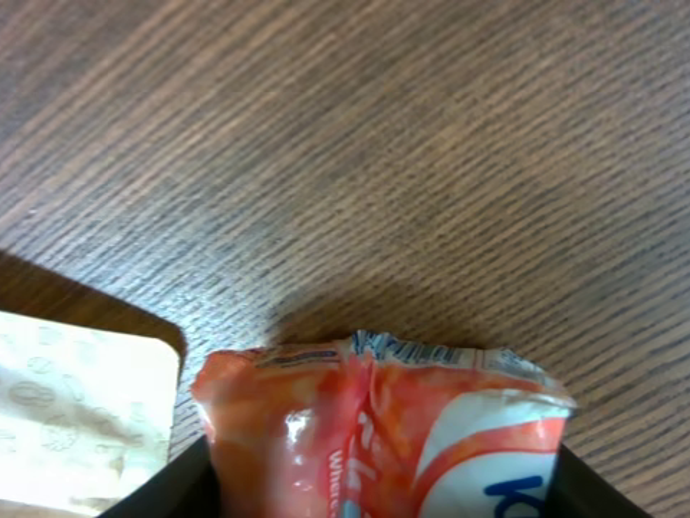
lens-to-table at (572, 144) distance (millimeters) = 89
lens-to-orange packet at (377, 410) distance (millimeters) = 73
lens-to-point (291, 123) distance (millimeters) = 100
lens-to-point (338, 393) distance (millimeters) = 73
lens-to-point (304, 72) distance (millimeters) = 98
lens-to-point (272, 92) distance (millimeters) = 100
